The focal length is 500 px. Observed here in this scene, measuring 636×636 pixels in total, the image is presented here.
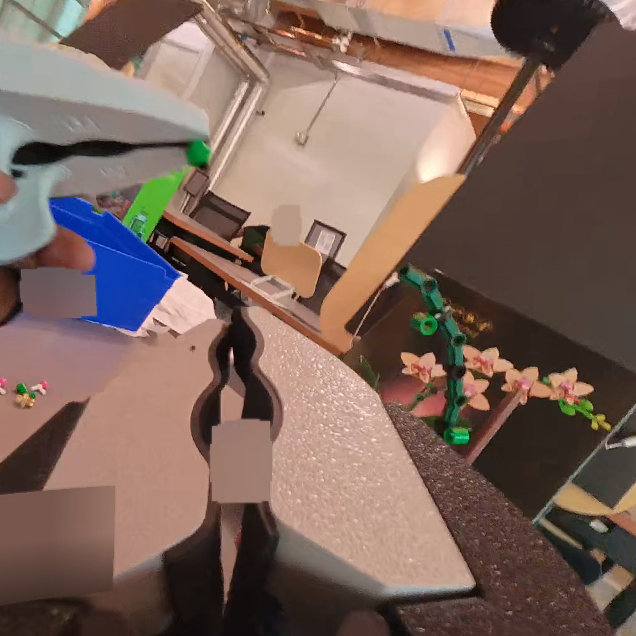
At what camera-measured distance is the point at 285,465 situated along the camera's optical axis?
3.11 inches

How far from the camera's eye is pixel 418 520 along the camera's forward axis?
0.073 metres

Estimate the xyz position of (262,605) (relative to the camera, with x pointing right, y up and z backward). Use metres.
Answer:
(-0.032, -0.160, -0.259)

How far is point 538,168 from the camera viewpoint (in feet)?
1.874

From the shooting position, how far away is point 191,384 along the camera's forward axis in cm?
9.5

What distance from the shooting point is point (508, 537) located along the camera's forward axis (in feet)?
0.239

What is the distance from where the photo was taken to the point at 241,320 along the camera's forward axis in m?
0.118

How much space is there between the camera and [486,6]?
3.509 m

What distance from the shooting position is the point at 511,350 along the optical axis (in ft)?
1.401

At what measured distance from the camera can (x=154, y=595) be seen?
61 millimetres

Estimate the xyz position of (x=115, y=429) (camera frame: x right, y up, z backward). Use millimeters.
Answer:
(-36, -20, -81)
